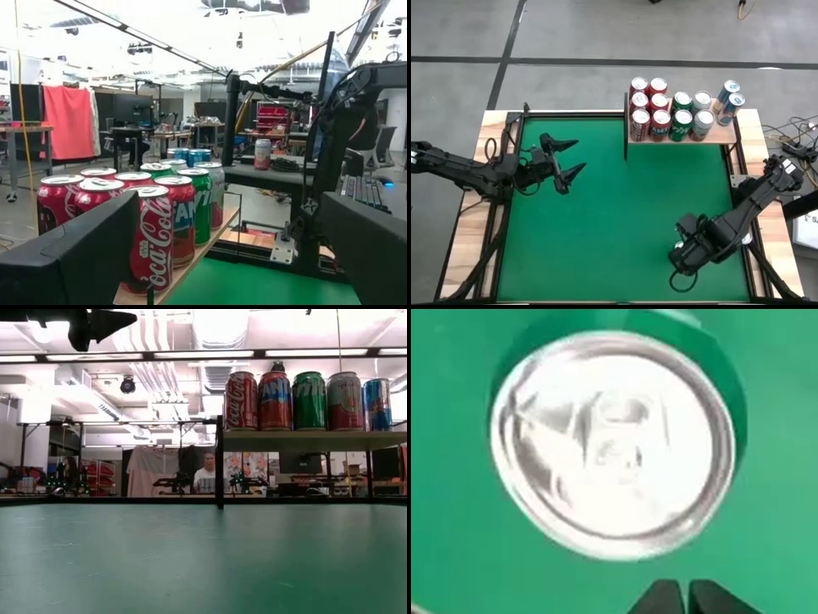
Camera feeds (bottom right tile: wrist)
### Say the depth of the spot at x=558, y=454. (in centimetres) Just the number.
14.7

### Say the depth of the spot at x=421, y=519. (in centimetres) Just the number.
29.2

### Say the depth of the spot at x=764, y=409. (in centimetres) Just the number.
26.8

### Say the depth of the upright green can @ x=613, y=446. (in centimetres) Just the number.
14.6

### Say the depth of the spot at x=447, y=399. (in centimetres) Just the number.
27.3

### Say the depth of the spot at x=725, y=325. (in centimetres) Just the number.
25.8

